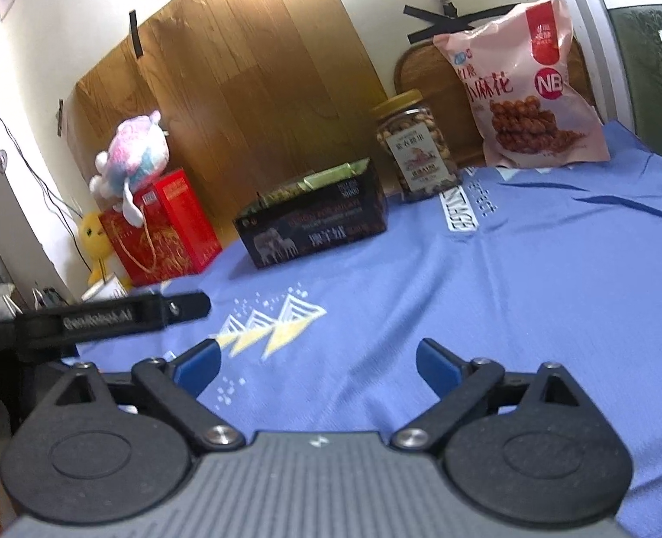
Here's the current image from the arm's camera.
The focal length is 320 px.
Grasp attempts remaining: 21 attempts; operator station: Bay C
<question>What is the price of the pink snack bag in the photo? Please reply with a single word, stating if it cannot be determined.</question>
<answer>Indeterminable</answer>
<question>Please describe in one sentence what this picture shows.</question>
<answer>A robotic gripper faces a surface covered with a blue patterned cloth, on which a red bag, a plush toy, a dark box, a jar and a pink snack bag stand in front of wooden boards and a pale wall.</answer>
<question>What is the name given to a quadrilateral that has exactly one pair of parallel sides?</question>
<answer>A trapezium, or trapezoid</answer>
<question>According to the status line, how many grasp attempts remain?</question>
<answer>There are 21 grasp attempts remaining.</answer>
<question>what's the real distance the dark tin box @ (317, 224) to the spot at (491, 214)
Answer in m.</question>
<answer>0.220 m</answer>
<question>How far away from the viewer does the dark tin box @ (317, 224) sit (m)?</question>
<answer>0.425 m</answer>
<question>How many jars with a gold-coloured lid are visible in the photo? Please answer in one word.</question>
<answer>One</answer>
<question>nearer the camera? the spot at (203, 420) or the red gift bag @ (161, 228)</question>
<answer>The spot at (203, 420)</answer>
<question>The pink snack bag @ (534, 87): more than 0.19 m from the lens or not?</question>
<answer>Yes</answer>
